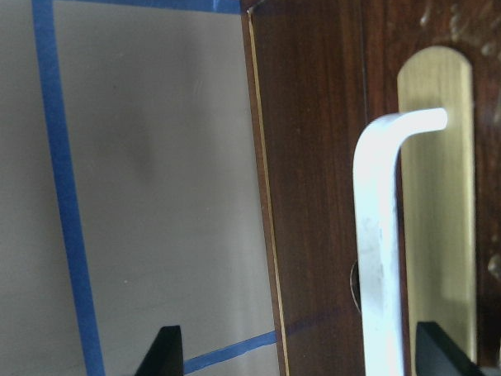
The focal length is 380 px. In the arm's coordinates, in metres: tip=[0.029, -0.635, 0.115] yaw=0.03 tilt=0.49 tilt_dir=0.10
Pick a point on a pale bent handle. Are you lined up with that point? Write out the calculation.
Pale bent handle: pixel (376, 243)
Going straight down, the gripper lands at: (204, 268)
Gap right in the picture ≈ 0.008 m
Gap up in the picture ≈ 0.043 m
Picture right, in the arm's axes = (cos(yaw), sin(yaw)) = (cos(0.03), sin(0.03)) = (1.000, 0.030)
Picture up, in the arm's axes = (-sin(yaw), cos(yaw)) = (-0.030, 1.000)
Move = gap right × picture right + gap up × picture up = 0.008 × (1.000, 0.030) + 0.043 × (-0.030, 1.000) = (0.007, 0.043) m
Target = tip + move = (0.029, -0.635) + (0.007, 0.043) = (0.036, -0.592) m
Length of the move = √(0.007² + 0.043²) = 0.044 m
Lined up (within 0.02 m)? 0.044 ≥ 0.02, so no
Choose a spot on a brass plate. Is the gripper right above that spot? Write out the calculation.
Brass plate: pixel (435, 202)
Going straight down, the gripper lands at: (204, 268)
Gap right in the picture ≈ 0.037 m
Gap up in the picture ≈ 0.055 m
Picture right, in the arm's axes = (cos(yaw), sin(yaw)) = (cos(0.03), sin(0.03)) = (1.000, 0.030)
Picture up, in the arm's axes = (-sin(yaw), cos(yaw)) = (-0.030, 1.000)
Move = gap right × picture right + gap up × picture up = 0.037 × (1.000, 0.030) + 0.055 × (-0.030, 1.000) = (0.035, 0.056) m
Target = tip + move = (0.029, -0.635) + (0.035, 0.056) = (0.064, -0.579) m
Length of the move = √(0.035² + 0.056²) = 0.066 m
Lined up (within 0.02 m)? 0.066 ≥ 0.02, so no
